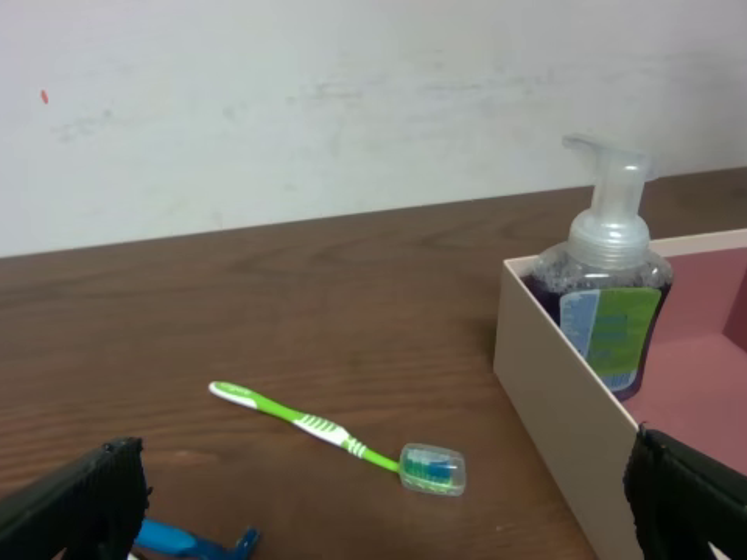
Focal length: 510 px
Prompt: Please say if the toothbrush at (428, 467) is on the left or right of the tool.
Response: right

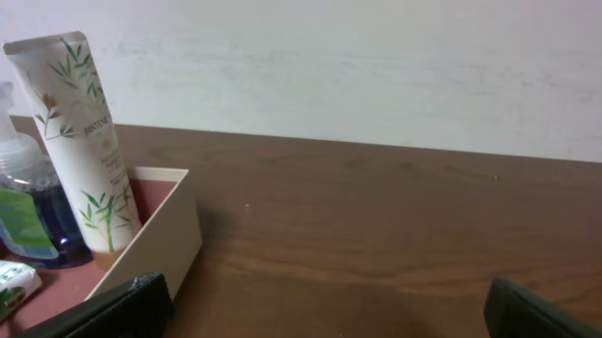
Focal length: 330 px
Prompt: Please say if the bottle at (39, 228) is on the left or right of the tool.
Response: left

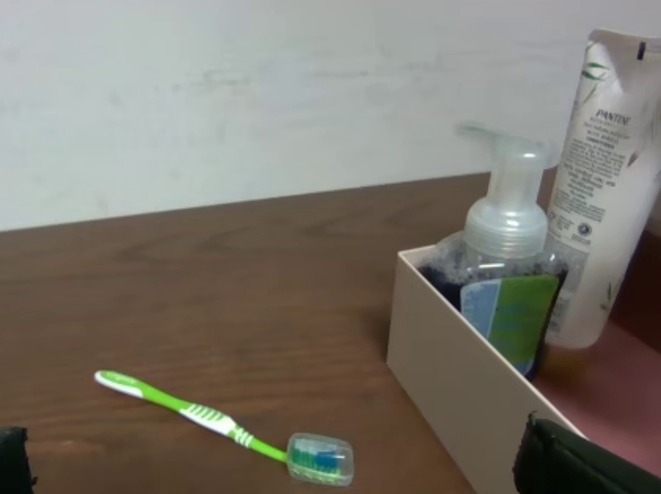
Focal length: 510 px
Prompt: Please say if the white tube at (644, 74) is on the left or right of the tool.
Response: right

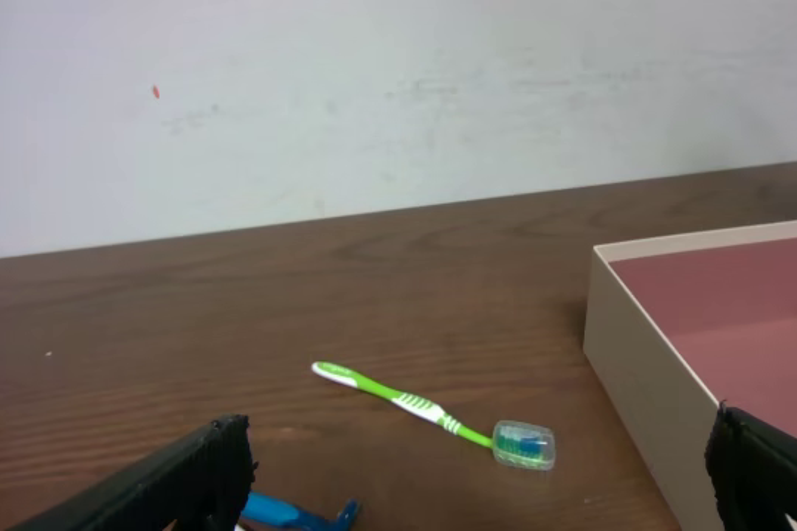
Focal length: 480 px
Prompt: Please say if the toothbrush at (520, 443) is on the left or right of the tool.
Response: right

